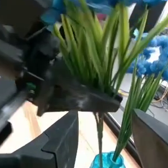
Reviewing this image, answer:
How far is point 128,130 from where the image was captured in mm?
280

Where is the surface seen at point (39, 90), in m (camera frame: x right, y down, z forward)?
(-0.040, 0.006, 0.162)

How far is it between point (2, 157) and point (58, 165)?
3.0cm

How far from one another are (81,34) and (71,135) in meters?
0.098

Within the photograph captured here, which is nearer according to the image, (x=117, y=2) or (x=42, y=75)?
(x=117, y=2)

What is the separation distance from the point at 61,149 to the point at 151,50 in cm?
23.8

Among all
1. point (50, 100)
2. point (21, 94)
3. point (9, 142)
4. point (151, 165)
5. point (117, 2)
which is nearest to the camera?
point (151, 165)

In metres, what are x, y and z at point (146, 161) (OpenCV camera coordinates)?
(0.029, 0.036, 0.080)

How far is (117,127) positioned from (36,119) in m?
0.235

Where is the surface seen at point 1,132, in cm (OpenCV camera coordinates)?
(-6.7, 3.9, 14.4)

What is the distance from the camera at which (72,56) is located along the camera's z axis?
0.549 feet

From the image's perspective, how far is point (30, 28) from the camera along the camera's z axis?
150 mm

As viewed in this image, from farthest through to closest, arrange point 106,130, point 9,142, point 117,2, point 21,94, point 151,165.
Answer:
point 106,130
point 9,142
point 21,94
point 117,2
point 151,165

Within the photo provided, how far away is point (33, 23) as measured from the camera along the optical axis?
14.7cm

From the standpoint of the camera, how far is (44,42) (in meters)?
0.171

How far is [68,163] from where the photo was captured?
75 millimetres

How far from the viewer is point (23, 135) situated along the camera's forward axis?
0.414 m

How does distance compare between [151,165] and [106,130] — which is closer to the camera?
[151,165]

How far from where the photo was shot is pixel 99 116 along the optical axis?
196 mm

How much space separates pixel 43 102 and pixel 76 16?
0.275 feet

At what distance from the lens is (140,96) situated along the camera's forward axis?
0.268 meters

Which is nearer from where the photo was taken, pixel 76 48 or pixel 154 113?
pixel 76 48

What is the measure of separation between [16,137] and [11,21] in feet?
1.042
